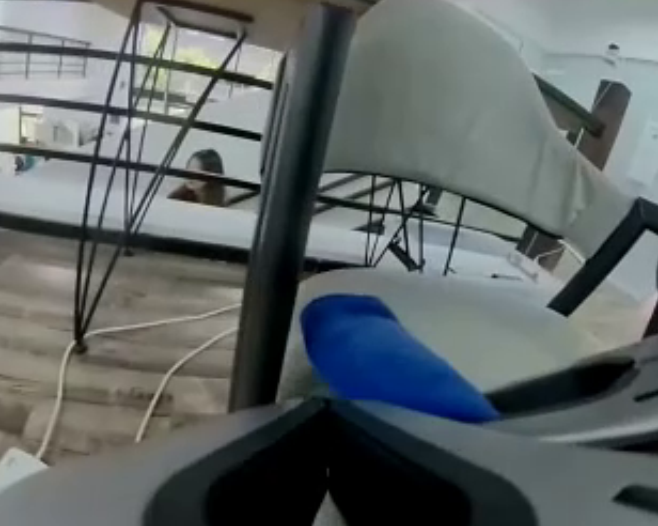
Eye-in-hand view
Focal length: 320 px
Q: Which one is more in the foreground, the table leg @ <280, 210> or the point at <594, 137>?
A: the table leg @ <280, 210>
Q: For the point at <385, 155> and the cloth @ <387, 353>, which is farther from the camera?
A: the point at <385, 155>
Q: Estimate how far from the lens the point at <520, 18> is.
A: 3.059 meters
